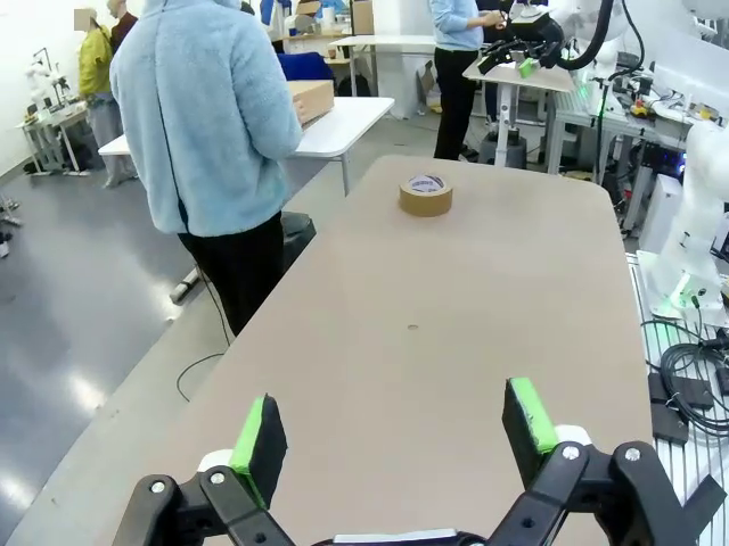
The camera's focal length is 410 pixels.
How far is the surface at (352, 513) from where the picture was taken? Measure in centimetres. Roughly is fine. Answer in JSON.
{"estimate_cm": 39}
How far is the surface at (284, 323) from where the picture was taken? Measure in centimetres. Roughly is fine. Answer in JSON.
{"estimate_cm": 61}
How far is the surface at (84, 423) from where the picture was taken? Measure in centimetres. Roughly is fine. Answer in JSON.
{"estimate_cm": 142}
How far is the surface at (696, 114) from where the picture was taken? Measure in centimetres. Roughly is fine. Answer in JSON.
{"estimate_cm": 165}
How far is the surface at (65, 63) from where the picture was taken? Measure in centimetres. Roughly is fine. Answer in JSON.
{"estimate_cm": 374}
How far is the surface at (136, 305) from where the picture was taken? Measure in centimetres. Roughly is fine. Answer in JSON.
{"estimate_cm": 199}
